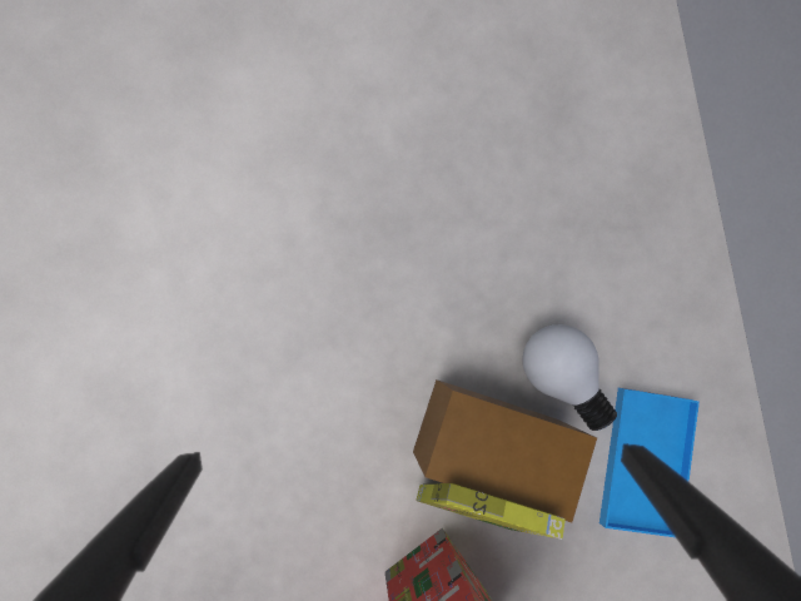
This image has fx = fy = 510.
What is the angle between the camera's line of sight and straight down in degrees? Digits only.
6

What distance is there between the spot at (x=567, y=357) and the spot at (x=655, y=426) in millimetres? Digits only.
132

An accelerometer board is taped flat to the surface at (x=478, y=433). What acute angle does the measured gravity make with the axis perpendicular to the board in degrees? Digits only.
0

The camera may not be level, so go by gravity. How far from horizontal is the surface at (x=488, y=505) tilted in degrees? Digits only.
19

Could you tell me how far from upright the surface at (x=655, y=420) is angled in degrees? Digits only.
90

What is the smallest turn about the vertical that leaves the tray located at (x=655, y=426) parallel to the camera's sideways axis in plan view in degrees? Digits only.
80

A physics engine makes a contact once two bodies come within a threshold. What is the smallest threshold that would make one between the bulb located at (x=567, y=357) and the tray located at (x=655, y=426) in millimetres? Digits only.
21

